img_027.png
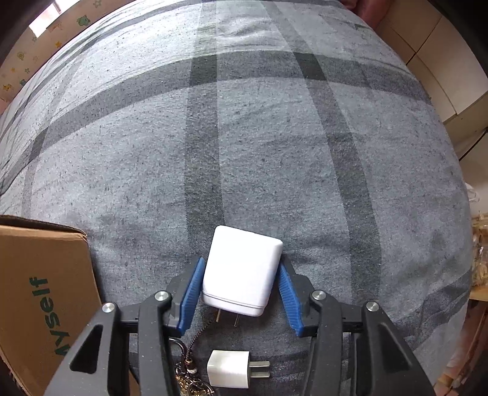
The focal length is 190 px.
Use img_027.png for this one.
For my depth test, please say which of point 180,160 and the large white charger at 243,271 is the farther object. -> Point 180,160.
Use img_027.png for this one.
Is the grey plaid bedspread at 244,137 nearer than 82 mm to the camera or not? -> Nope.
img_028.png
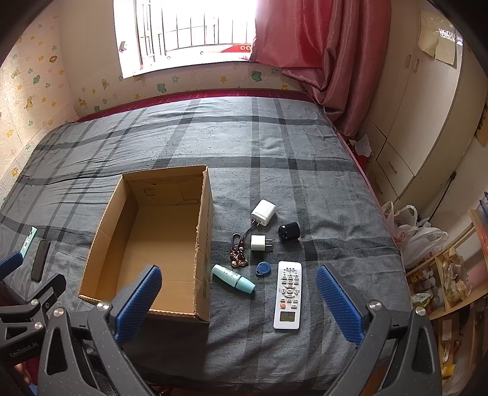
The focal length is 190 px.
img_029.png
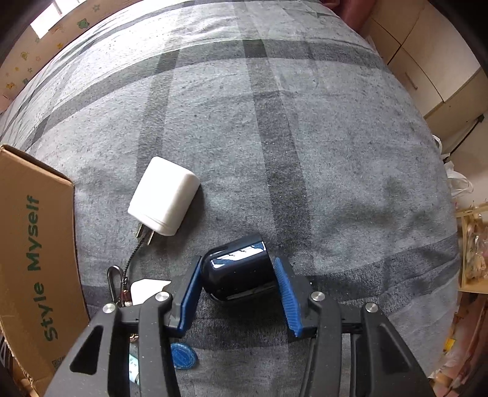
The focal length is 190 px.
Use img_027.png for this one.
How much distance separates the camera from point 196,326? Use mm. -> 120 mm.
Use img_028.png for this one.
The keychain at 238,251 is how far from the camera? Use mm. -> 390 mm.
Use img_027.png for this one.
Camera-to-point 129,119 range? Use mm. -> 148 mm.
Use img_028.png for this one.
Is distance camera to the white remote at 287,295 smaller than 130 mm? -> Nope.
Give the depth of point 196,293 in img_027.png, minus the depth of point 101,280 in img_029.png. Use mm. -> -43 mm.
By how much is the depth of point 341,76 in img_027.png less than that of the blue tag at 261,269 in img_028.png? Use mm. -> 212 mm.
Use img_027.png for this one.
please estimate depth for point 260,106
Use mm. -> 144 mm.
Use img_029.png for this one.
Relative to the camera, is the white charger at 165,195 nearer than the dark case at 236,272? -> Nope.
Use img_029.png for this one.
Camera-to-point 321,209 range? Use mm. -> 136 mm.
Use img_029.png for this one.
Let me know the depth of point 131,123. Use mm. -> 162 mm.
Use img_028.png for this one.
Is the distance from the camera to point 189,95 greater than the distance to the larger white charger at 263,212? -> Yep.
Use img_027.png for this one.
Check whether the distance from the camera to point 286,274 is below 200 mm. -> Yep.
